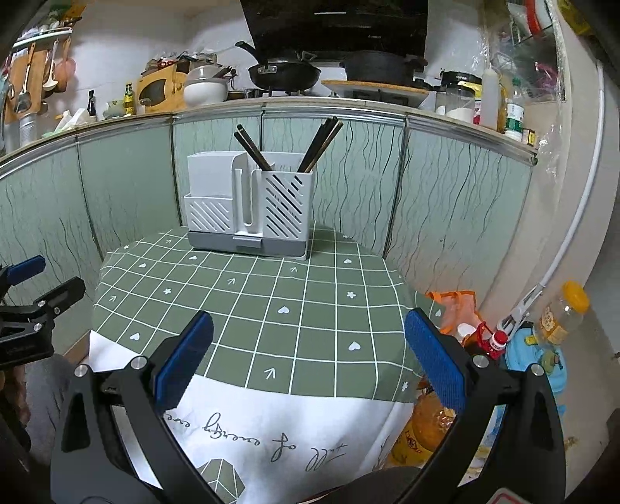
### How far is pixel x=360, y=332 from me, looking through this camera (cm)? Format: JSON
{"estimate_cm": 29.8}

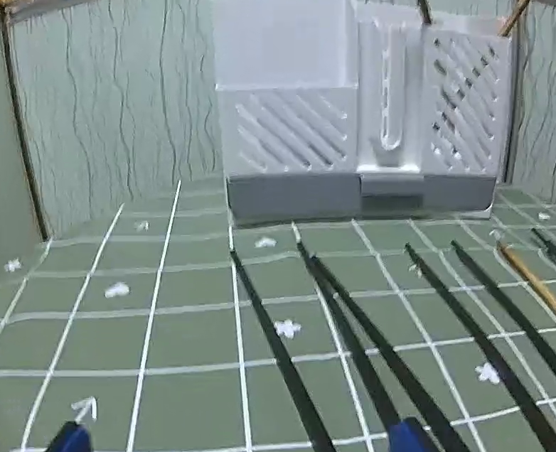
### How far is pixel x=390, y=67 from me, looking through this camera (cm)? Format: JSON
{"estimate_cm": 31.3}

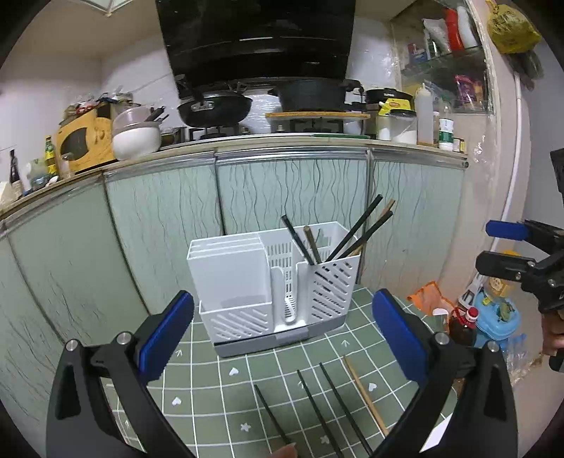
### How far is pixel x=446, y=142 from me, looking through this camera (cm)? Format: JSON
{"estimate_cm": 58.1}

